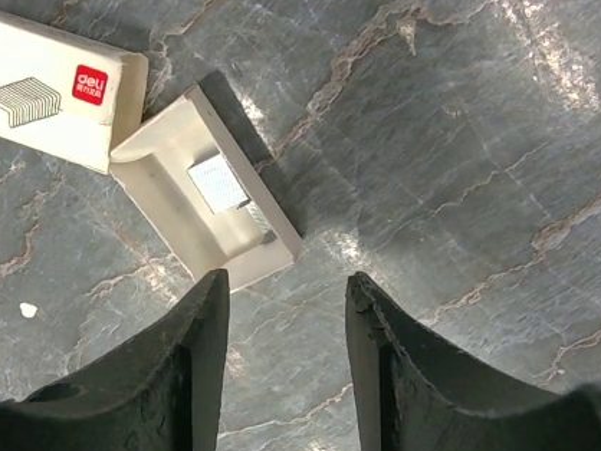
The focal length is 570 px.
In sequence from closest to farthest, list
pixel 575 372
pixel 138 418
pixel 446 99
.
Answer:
1. pixel 138 418
2. pixel 446 99
3. pixel 575 372

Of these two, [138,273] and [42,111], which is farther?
[138,273]

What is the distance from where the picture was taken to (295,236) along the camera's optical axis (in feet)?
0.534

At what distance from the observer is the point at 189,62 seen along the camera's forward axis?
149 mm

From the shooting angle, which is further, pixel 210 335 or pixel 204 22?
pixel 204 22

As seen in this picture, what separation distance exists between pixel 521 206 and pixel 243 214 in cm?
7.6

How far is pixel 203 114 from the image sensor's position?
0.143 meters

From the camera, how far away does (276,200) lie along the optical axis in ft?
0.532

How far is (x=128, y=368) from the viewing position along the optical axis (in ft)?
0.281

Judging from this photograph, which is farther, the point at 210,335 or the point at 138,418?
the point at 210,335

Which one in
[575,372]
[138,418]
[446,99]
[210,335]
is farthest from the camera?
[575,372]

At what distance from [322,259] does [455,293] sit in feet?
0.130

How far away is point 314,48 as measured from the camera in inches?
5.55

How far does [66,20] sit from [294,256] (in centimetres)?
8.9

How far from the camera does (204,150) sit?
0.516 feet

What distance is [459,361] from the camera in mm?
89

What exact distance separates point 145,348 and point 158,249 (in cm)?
8.5

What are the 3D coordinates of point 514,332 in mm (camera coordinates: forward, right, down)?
(166, 63, 31)

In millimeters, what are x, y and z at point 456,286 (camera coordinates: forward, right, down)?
(163, 45, 18)

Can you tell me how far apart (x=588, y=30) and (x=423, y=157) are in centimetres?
4.7

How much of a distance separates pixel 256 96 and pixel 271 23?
0.063 ft

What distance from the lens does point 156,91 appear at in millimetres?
154

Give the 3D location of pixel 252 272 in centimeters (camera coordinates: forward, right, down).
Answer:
(16.1, -1.4, 1.3)
